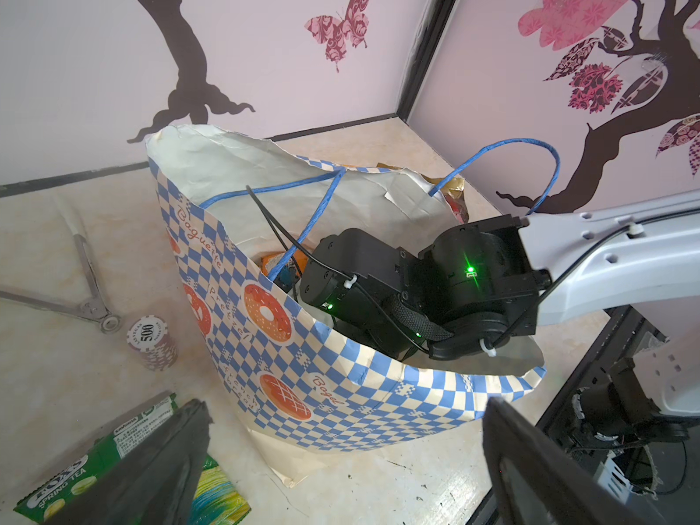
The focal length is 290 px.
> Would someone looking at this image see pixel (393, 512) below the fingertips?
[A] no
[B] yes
[B]
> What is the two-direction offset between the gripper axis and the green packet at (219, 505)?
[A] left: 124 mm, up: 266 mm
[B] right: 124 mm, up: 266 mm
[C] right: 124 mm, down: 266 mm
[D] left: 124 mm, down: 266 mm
[D]
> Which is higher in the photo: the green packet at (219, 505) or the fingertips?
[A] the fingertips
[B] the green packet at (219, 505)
[A]
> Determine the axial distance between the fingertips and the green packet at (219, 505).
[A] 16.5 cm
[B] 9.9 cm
[B]
